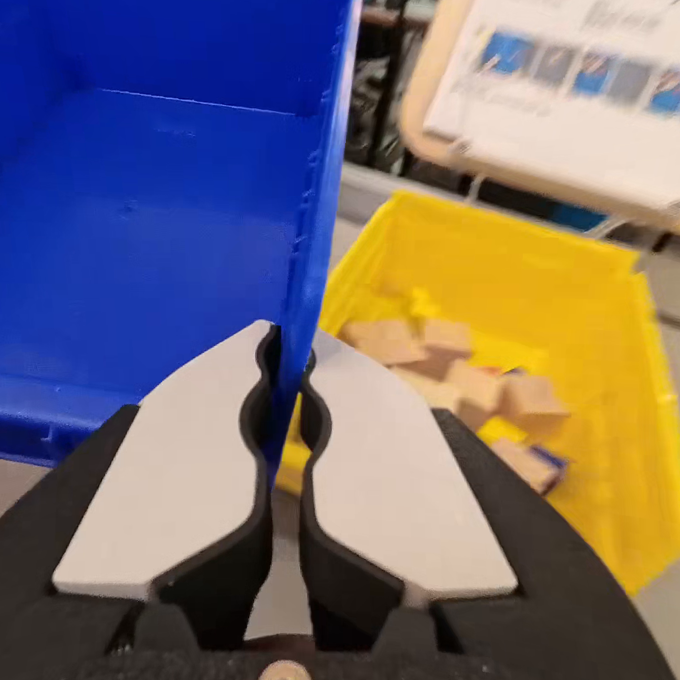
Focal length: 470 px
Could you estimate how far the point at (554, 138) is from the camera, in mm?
About 478 millimeters.
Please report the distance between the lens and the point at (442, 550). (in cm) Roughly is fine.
About 7 centimeters.
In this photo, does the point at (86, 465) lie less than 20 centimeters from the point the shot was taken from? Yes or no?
Yes.
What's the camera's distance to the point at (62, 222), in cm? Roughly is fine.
About 24 centimeters.
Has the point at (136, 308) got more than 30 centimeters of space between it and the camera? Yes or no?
No.
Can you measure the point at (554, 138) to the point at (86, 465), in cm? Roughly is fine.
About 51 centimeters.
